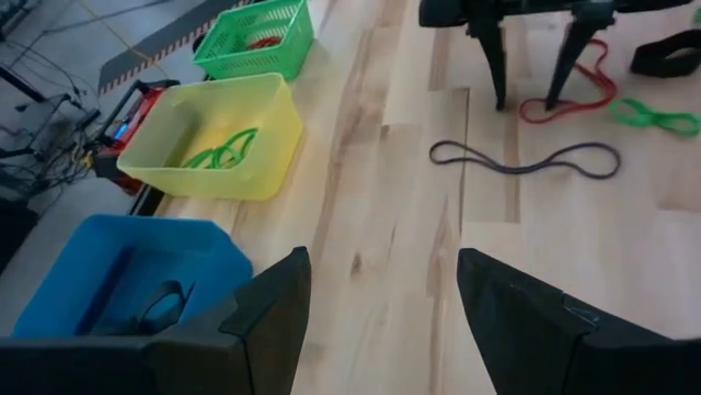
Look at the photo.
- Camera-to-yellow basket at (203, 111) range? Use a full sentence.
- The range from the camera to the yellow basket at (203, 111) is 45.9 cm.
- Who's closer to the camera, the green basket at (276, 18) or the blue bin? Use a full sentence.
- In the depth comparison of the green basket at (276, 18) and the blue bin, the closer one is the blue bin.
- Looking at this picture, how long is the yellow basket at (203, 111)? Use a full sentence.
- Judging from the image, the yellow basket at (203, 111) is about 19.4 cm long.
